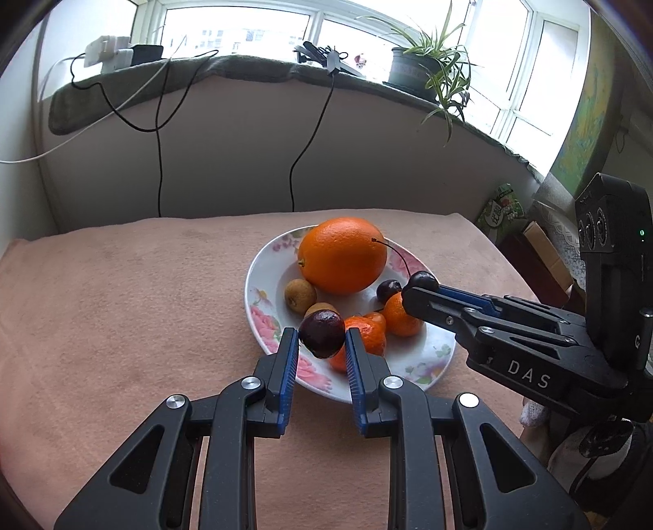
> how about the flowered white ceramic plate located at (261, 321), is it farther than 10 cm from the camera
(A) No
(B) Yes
B
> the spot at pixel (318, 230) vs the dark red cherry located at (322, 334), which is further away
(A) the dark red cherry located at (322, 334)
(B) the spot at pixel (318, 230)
B
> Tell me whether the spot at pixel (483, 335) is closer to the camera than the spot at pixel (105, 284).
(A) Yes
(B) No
A
